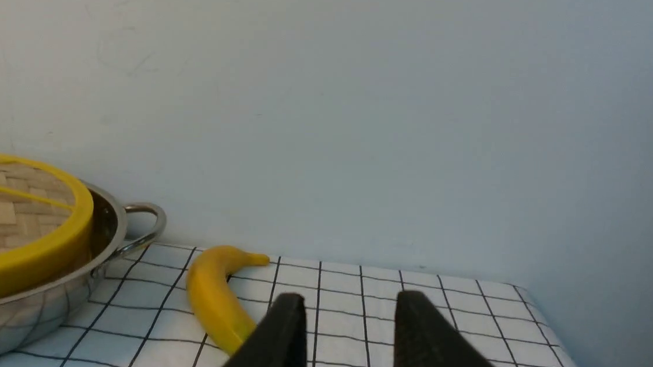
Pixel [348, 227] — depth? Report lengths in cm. 61.4 cm
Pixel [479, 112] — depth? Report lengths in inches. 22.5 in
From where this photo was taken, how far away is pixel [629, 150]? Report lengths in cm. 59.0 cm
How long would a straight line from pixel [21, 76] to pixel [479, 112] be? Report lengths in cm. 47.6 cm
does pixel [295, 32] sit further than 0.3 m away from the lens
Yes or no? Yes
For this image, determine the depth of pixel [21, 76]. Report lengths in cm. 54.6 cm
